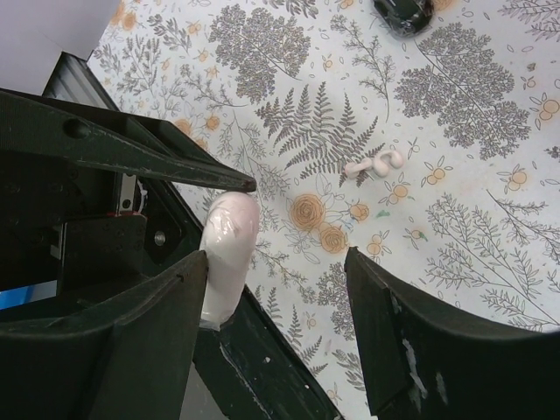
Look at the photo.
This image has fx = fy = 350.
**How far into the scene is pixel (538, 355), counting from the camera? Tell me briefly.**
Pixel (538, 355) appears at a camera distance of 0.043 m.

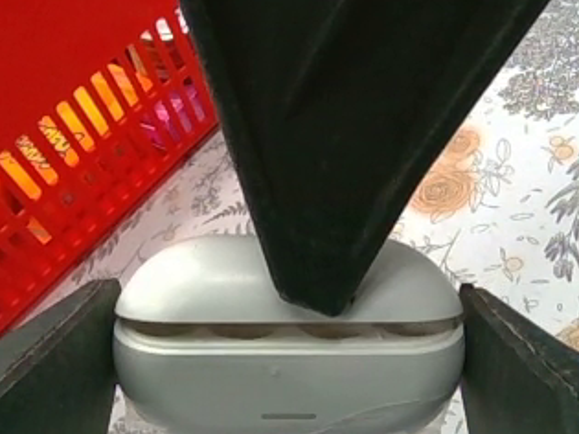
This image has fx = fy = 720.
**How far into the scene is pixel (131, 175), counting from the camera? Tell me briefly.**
Pixel (131, 175) appears at a camera distance of 0.525 m.

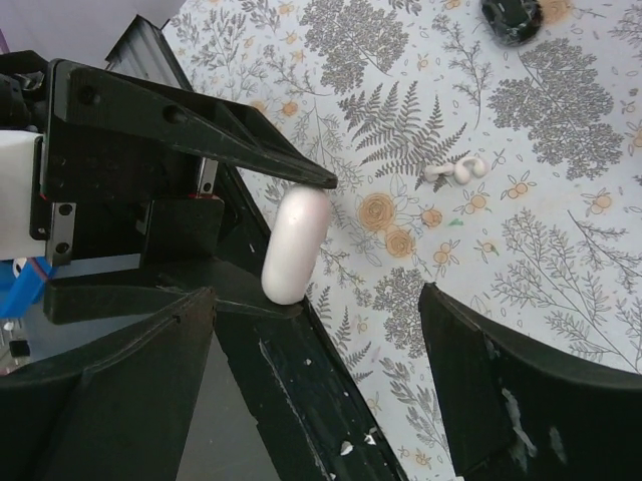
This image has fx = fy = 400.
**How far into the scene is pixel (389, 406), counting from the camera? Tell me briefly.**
Pixel (389, 406) appears at a camera distance of 0.371 m.

